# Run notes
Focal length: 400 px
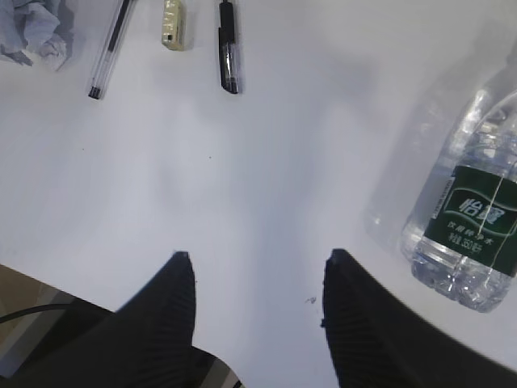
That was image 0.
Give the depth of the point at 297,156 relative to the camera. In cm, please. 31.0
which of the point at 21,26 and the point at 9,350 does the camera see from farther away point at 9,350
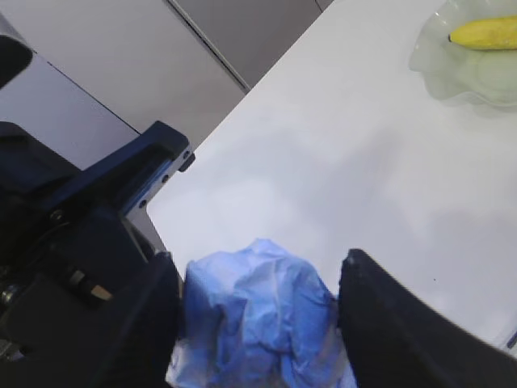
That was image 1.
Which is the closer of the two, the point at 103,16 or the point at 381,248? point at 381,248
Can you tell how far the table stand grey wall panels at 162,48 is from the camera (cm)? 124.8
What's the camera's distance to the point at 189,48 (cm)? 126.9
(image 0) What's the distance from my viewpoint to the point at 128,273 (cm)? 32.8
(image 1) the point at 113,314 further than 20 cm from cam no
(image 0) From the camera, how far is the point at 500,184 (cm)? 24.3
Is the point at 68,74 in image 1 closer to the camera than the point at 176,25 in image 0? no
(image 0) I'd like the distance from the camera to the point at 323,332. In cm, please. 31.4
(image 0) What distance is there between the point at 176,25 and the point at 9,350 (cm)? 62.7
